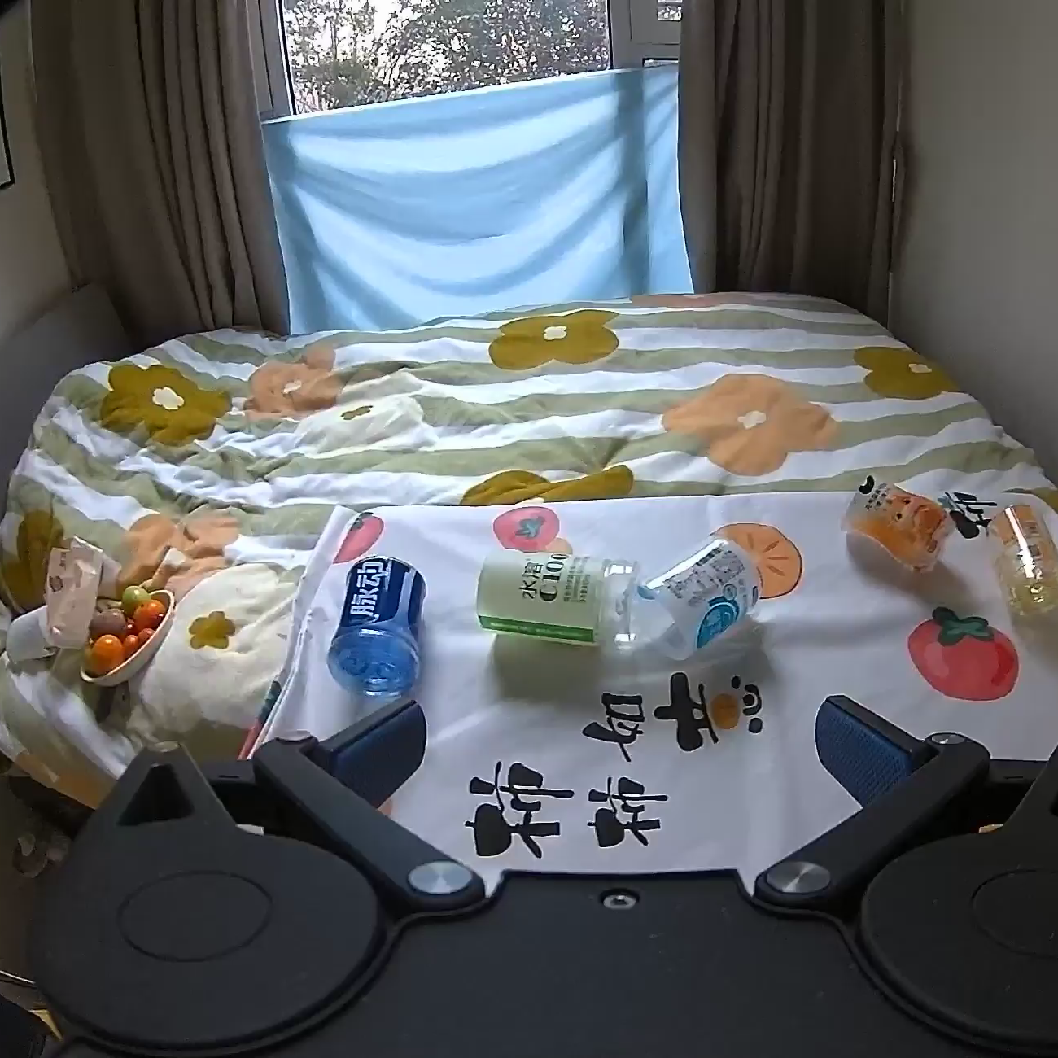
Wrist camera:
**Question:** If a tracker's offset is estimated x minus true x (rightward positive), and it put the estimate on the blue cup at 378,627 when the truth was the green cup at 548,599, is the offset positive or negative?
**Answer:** Negative

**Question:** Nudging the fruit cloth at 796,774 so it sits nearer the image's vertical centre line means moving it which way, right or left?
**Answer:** Left

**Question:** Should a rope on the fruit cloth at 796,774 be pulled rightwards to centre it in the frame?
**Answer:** No

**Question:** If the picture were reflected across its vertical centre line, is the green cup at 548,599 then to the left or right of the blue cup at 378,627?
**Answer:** Left

